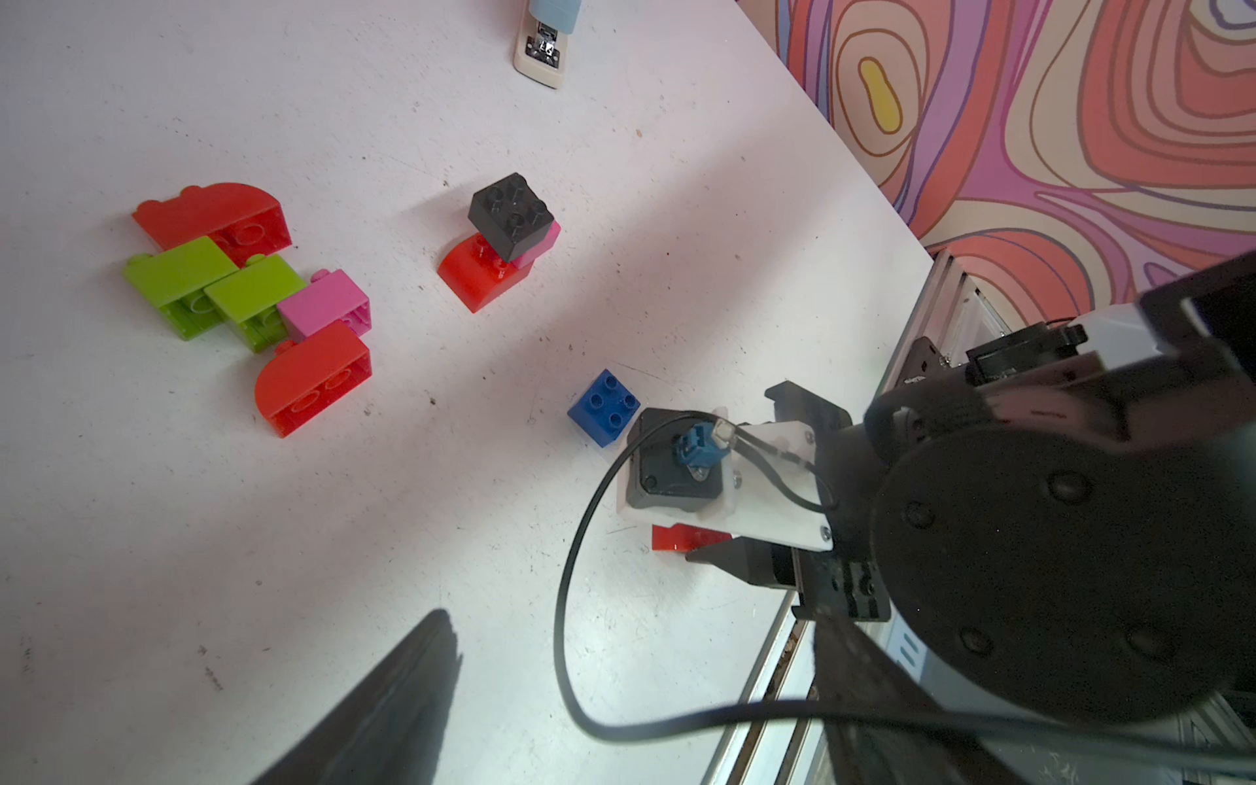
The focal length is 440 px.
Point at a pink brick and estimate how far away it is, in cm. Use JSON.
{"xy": [329, 301], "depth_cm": 20.3}
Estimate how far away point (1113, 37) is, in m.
0.428
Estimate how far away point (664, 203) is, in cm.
37.8
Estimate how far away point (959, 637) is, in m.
0.116
